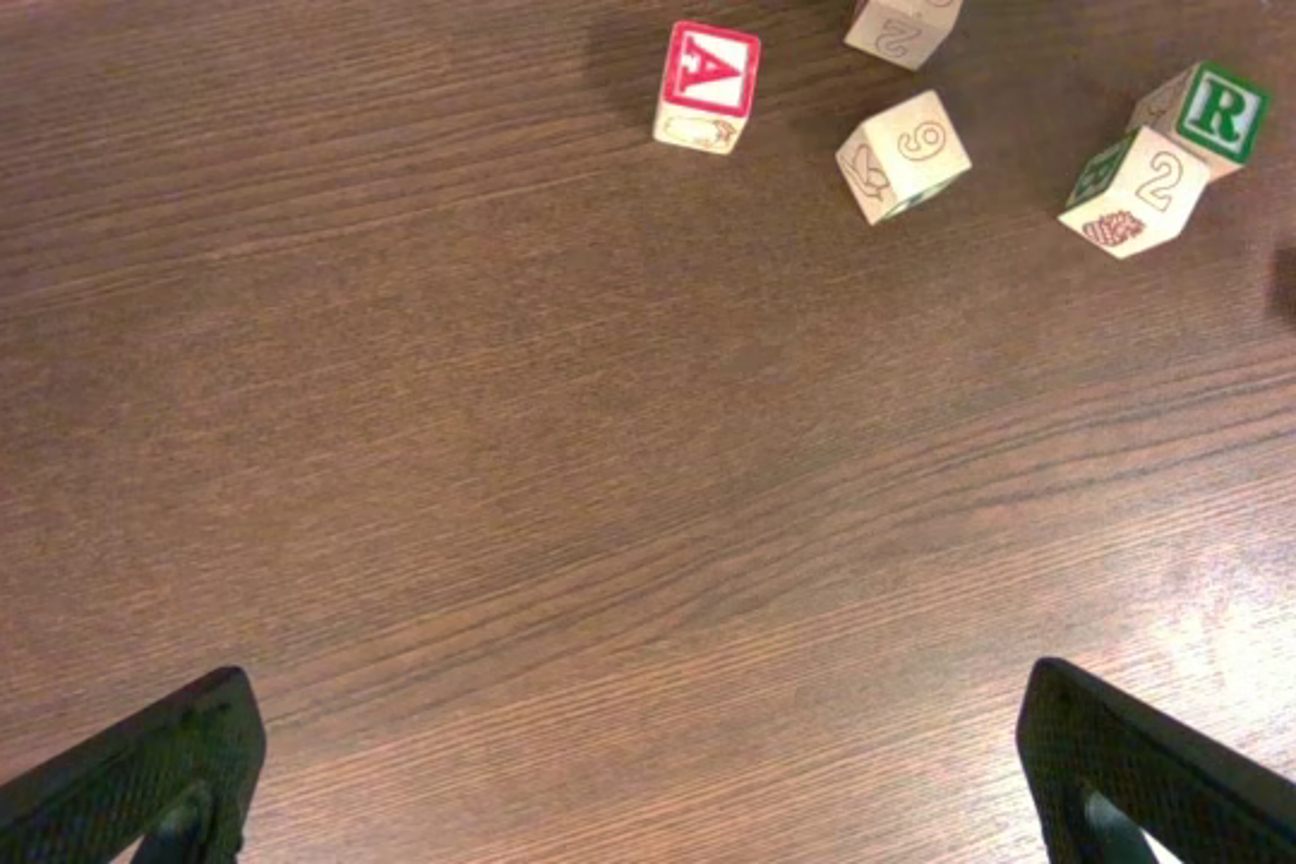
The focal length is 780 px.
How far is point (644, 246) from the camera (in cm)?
28.8
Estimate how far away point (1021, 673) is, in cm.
29.1
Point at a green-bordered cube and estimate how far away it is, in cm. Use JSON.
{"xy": [1206, 109], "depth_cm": 27.5}
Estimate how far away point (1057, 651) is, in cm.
29.3
